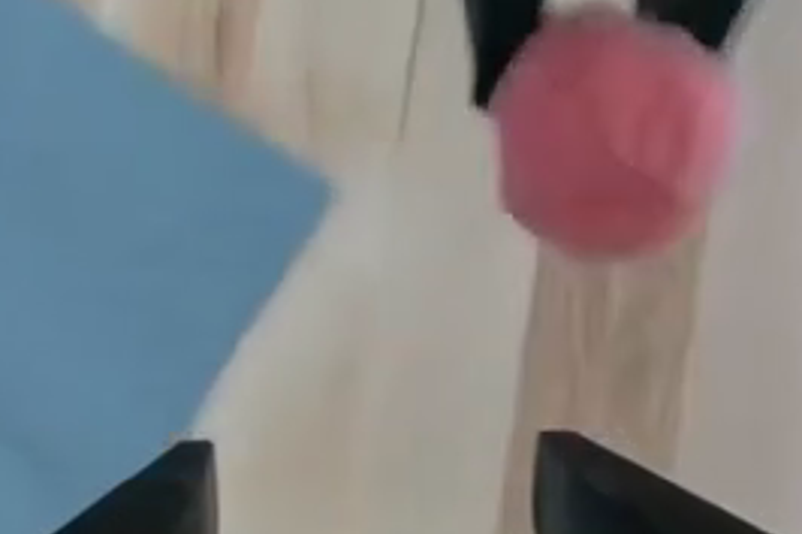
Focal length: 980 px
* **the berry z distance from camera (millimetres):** 105
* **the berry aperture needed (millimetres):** 26
